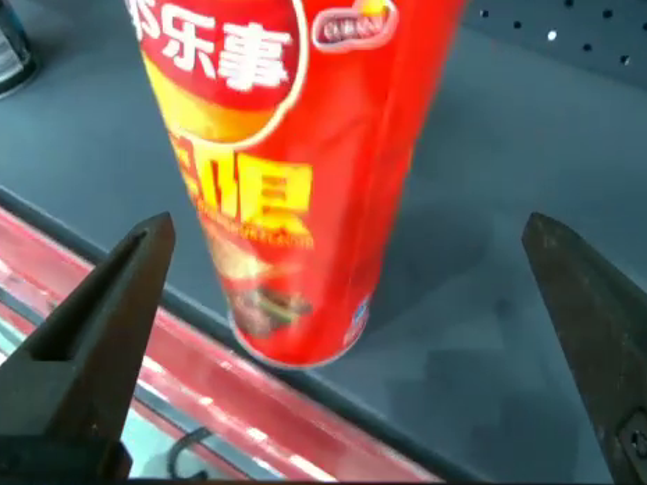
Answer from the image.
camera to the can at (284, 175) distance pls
3.7 inches
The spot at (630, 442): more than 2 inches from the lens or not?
yes
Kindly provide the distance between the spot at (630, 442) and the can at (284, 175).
3.2 inches
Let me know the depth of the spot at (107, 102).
11.6 inches
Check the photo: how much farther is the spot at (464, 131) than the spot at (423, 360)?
3.3 inches
